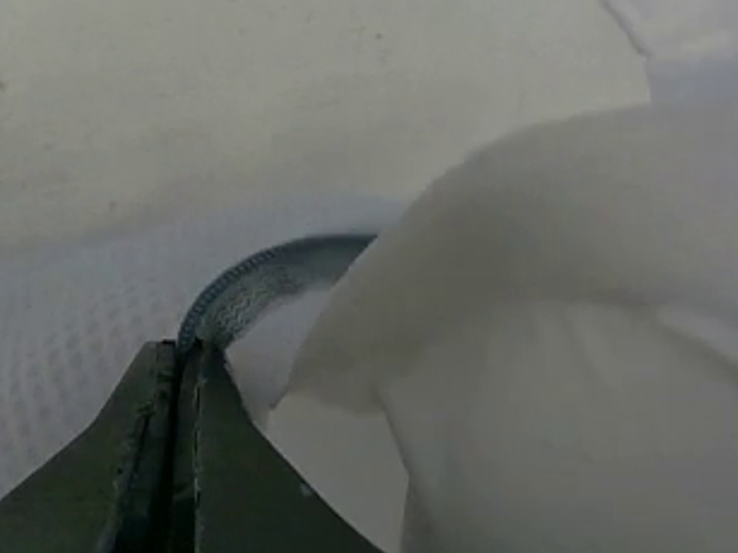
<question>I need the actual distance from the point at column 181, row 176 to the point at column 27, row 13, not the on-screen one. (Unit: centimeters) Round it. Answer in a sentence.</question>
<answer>In the real scene, the point at column 181, row 176 and the point at column 27, row 13 are separated by 6cm, point to point.</answer>
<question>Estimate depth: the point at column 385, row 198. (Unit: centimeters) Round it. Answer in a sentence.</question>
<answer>The image puts the point at column 385, row 198 at a depth of 31cm.</answer>
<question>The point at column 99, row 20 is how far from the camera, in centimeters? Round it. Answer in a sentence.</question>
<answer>From where the picture was taken, the point at column 99, row 20 is about 22cm away.</answer>
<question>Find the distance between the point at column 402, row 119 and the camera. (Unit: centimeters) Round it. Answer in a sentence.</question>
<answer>Judging by eye, the point at column 402, row 119 is 32cm from the camera.</answer>
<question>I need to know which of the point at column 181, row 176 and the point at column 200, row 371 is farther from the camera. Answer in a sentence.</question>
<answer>Comparing the point at column 181, row 176 with the point at column 200, row 371, the object at greater depth is the point at column 181, row 176.</answer>
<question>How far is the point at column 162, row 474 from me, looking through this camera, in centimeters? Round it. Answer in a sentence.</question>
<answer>The z-distance from the camera to the point at column 162, row 474 is 9cm.</answer>
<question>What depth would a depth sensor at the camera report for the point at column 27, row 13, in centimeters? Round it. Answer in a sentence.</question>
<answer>The point at column 27, row 13 is at a depth of 21cm.</answer>
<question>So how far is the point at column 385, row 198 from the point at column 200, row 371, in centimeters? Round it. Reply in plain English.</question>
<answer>Straight-line distance, the point at column 385, row 198 to the point at column 200, row 371: 19cm.</answer>
